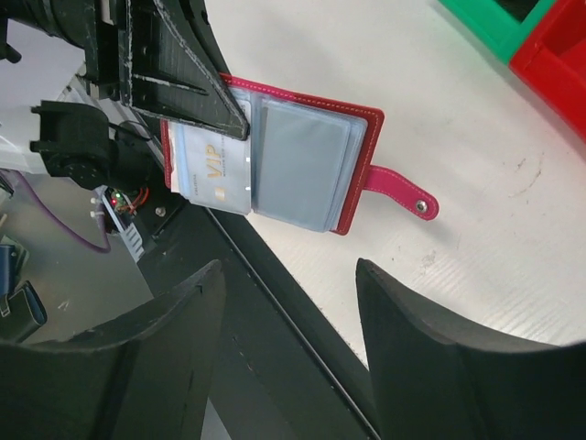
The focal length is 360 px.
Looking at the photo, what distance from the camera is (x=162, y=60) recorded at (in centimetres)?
22.7

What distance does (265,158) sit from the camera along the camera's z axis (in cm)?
24.2

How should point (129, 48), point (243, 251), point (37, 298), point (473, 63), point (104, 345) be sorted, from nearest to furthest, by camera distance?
point (104, 345), point (129, 48), point (473, 63), point (243, 251), point (37, 298)

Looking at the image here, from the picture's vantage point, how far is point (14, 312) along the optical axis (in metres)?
0.56

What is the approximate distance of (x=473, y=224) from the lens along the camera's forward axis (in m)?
0.33

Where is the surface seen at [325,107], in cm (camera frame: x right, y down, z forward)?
(1.9, -7.1, 21.5)

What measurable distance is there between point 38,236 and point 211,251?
0.38 metres

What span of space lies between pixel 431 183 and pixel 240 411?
0.31 meters

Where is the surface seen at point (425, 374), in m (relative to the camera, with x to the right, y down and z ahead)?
(0.027, 0.030, 0.072)

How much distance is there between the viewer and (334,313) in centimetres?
36.5

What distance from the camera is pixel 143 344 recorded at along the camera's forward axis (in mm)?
68

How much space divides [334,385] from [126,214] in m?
0.38

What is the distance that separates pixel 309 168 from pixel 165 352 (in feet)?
0.56

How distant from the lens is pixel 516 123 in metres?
0.33

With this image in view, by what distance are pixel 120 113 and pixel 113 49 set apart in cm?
40.2

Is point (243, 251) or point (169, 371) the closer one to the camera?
point (169, 371)

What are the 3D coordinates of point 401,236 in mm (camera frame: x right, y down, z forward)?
(106, 11, 351)

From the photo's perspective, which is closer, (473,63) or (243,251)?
(473,63)

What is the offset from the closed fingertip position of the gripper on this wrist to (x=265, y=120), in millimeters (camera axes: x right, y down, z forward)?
(-17, -84, 80)

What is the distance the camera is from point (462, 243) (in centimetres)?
32.6

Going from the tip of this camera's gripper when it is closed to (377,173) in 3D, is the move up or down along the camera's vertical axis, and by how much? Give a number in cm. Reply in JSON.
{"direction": "up", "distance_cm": 5.1}

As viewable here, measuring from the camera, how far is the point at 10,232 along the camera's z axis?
646 millimetres

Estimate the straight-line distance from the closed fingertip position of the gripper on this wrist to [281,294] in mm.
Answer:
254

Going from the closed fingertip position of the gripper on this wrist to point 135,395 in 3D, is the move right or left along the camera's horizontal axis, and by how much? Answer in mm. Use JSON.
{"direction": "left", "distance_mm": 27}

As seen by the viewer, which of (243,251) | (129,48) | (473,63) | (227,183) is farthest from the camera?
(243,251)

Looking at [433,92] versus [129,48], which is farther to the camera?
[433,92]

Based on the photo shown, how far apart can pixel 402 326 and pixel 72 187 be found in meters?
0.66
